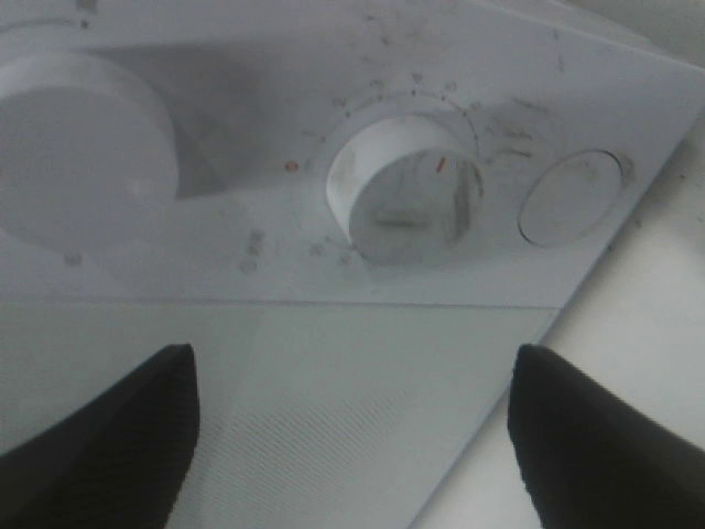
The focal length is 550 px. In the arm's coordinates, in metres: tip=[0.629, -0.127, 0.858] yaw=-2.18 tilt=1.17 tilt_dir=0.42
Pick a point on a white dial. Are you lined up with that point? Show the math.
White dial: at (405, 190)
Spot straight below the gripper: (700, 366)
Gap right in the image ≈ 0.004 m
Gap up in the image ≈ 0.044 m
Image right, in the arm's axes = (cos(yaw), sin(yaw)) = (cos(-2.18), sin(-2.18)) = (-0.572, -0.820)
Image up, in the arm's axes = (-sin(yaw), cos(yaw)) = (0.820, -0.572)
Move = gap right × image right + gap up × image up = 0.004 × (-0.572, -0.820) + 0.044 × (0.820, -0.572) = (0.034, -0.028) m
New position = tip + move = (0.629, -0.127) + (0.034, -0.028) = (0.663, -0.155) m
Distance to move = √(0.034² + (-0.028)²) = 0.044 m
Lined up (within 0.02 m)? 0.044 ≥ 0.02, so no
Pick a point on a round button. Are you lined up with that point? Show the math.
Round button: at (573, 196)
Spot straight below the gripper: (700, 366)
Gap right in the image ≈ -0.007 m
Gap up in the image ≈ 0.052 m
Image right, in the arm's axes = (cos(yaw), sin(yaw)) = (cos(-2.18), sin(-2.18)) = (-0.572, -0.820)
Image up, in the arm's axes = (-sin(yaw), cos(yaw)) = (0.820, -0.572)
Move = gap right × image right + gap up × image up = -0.007 × (-0.572, -0.820) + 0.052 × (0.820, -0.572) = (0.047, -0.024) m
New position = tip + move = (0.629, -0.127) + (0.047, -0.024) = (0.676, -0.151) m
Distance to move = √(0.047² + (-0.024)²) = 0.053 m
Lined up (within 0.02 m)? 0.053 ≥ 0.02, so no
